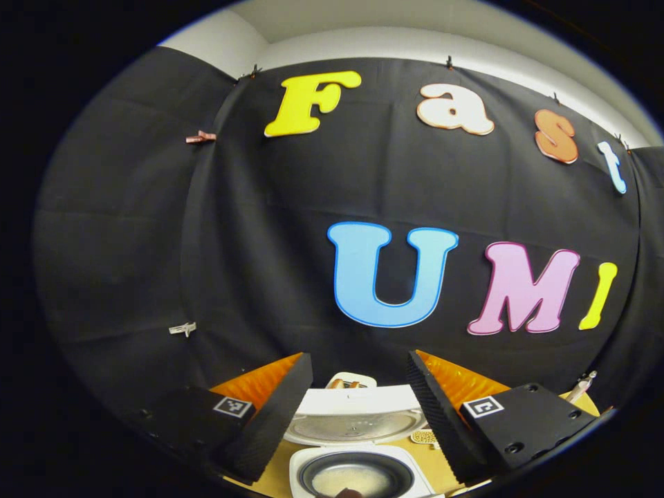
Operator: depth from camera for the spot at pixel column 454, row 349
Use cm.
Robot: 50.0 centimetres
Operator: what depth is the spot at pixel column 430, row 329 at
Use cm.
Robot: 52.1 centimetres
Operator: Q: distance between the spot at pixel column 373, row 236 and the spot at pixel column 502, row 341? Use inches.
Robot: 21.0 inches
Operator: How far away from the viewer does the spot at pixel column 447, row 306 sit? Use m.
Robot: 0.508 metres
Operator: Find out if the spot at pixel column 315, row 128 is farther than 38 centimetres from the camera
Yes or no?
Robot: yes
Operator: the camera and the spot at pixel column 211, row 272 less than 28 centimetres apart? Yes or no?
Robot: no
